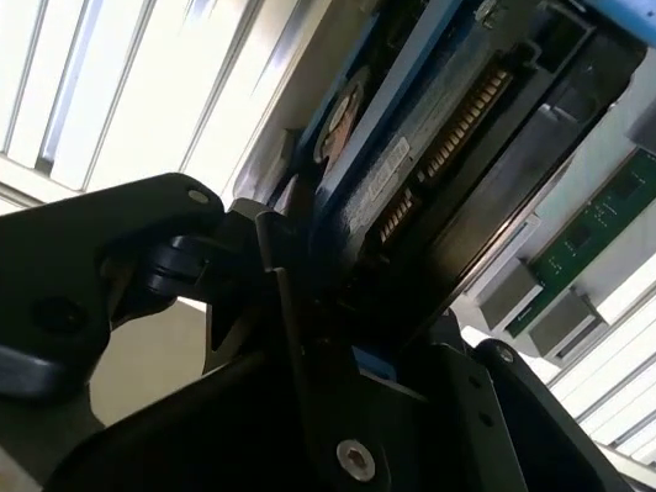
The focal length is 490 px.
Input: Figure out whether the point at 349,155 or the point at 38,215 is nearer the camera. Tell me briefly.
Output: Going with the point at 38,215.
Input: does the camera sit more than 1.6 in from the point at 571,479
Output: Yes
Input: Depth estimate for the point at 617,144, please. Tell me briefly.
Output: Estimated at 8.9 in.
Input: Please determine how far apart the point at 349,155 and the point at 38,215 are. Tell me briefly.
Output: They're about 3.1 in apart.
